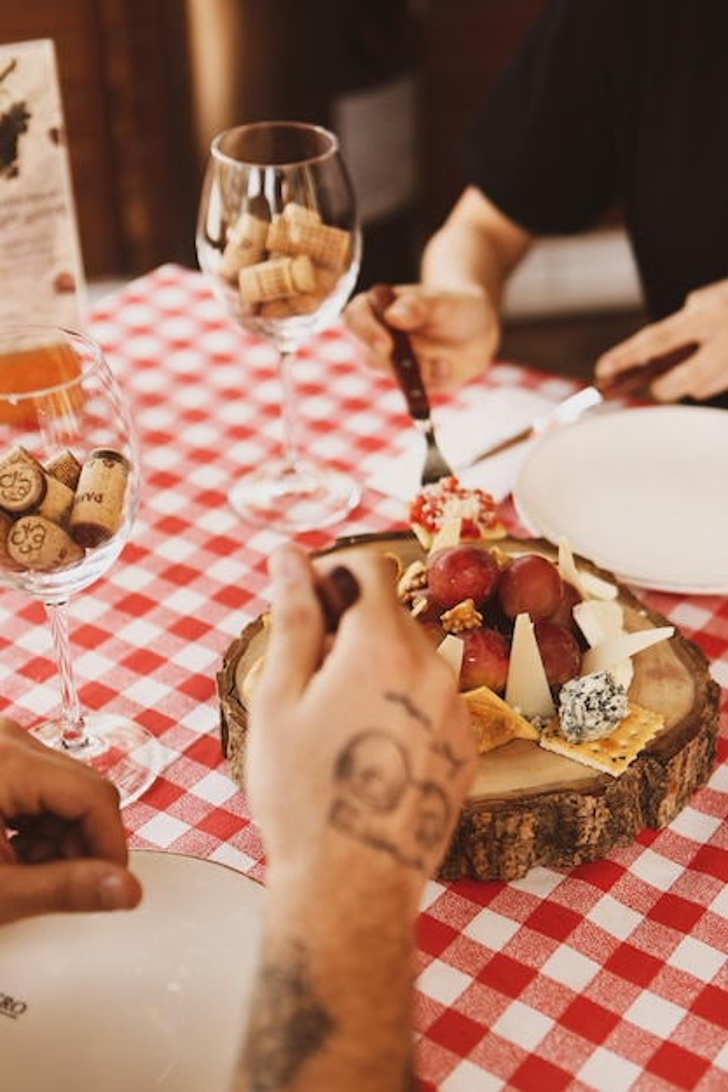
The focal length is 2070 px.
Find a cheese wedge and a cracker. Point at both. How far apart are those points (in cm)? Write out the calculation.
Cheese wedge: at (528, 674), depth ≈ 98.4 cm
Cracker: at (608, 745), depth ≈ 97.0 cm
Gap across the image ≈ 4.9 cm
Depth gap = 98.4 - 97.0 = 1.4 cm
Total distance = √(gap across the image² + depth gap²) = √(4.9² + 1.4²) = 5.1 cm
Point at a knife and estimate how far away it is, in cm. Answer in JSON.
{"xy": [594, 398], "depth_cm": 131.5}
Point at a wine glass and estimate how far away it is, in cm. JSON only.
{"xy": [281, 286], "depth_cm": 118.4}
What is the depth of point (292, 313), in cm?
120.3
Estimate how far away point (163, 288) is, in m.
1.535
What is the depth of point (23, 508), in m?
0.940
